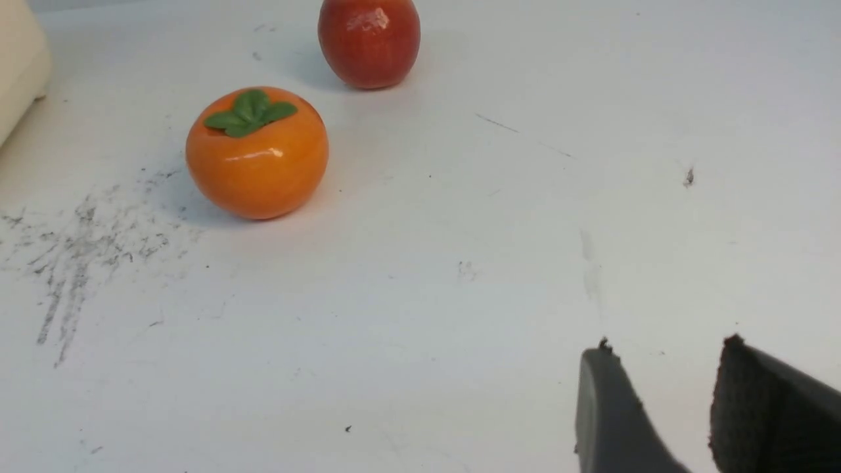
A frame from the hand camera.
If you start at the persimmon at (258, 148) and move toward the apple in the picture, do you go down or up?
up
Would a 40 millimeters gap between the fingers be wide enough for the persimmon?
No.
